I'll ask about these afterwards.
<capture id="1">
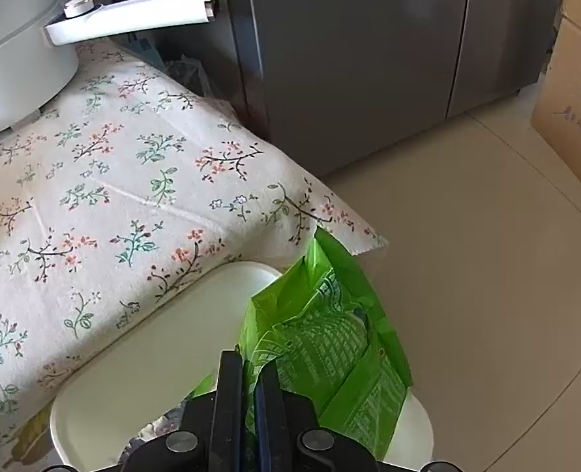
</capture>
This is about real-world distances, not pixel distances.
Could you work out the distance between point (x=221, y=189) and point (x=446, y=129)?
Somewhere around 678 mm.
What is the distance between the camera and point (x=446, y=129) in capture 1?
818 mm or so.
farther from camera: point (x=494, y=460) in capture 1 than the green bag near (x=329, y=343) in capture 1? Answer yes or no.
yes
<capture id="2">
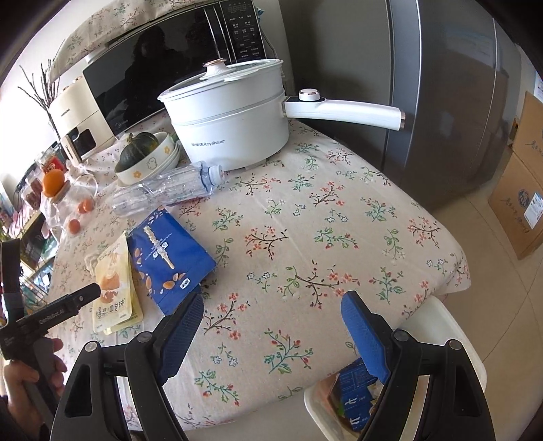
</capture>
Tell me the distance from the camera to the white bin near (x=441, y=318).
It's 206 mm away.
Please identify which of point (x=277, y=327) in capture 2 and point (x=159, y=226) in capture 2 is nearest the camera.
Point (x=277, y=327) in capture 2, by the look of it.
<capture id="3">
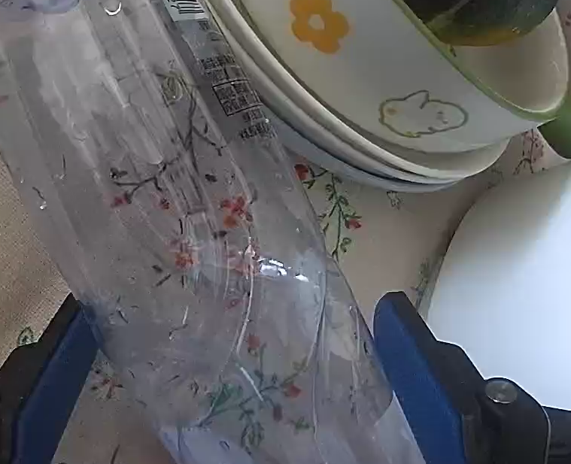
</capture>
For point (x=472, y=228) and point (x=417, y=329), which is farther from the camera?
The farther one is point (x=472, y=228).
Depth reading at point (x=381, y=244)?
It's 170 mm away.
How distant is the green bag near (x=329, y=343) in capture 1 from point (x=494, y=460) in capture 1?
They're about 479 mm apart.
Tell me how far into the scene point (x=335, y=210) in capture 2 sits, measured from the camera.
Depth: 274 mm.
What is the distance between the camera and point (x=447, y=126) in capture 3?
Close to 115 mm.
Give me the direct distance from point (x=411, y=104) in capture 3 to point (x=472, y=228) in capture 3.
Looks like 100 mm.
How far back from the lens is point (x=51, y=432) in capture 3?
I'd estimate 75 mm.
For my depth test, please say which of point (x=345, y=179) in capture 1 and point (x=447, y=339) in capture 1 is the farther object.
Point (x=345, y=179) in capture 1 is the farther one.
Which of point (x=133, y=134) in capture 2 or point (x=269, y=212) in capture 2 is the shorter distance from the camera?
The closer one is point (x=269, y=212) in capture 2.
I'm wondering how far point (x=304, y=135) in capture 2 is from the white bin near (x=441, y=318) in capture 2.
My estimate is 426 mm.
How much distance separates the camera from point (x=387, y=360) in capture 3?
103 mm, roughly.
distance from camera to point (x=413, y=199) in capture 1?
Looks like 699 mm.
